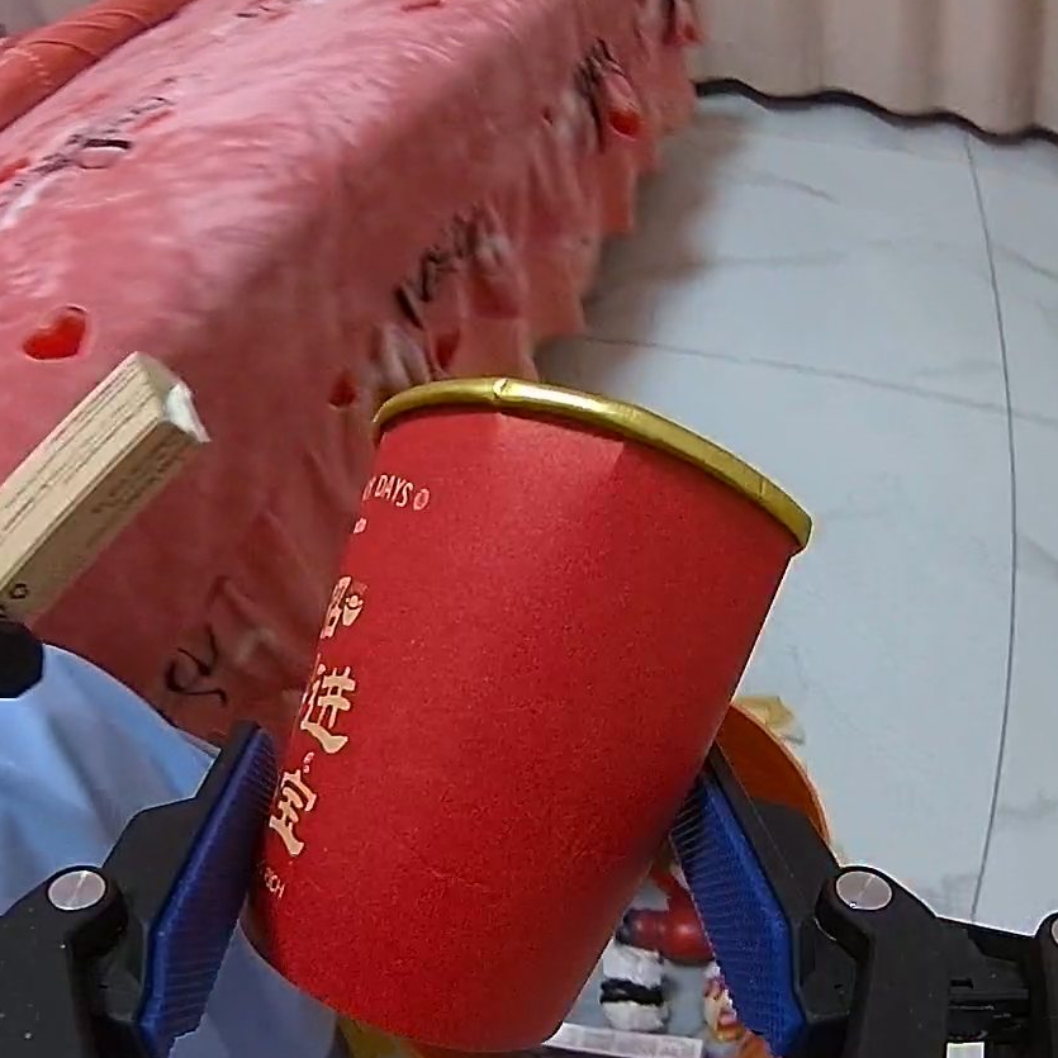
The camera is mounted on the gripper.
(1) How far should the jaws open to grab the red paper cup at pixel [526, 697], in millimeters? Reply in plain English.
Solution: Best guess: 53 millimeters.
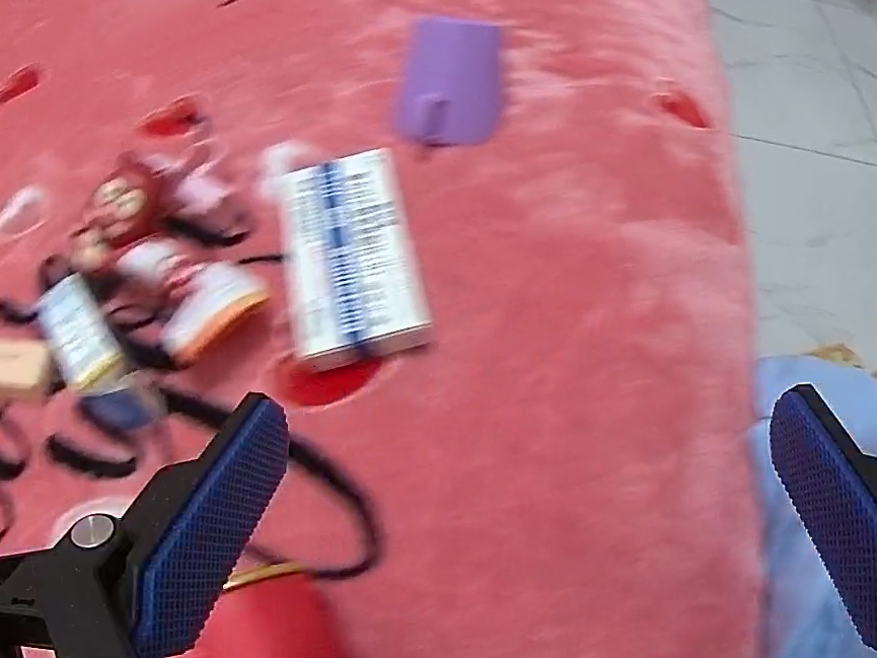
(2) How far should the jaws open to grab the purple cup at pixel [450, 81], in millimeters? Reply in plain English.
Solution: Best guess: 63 millimeters.
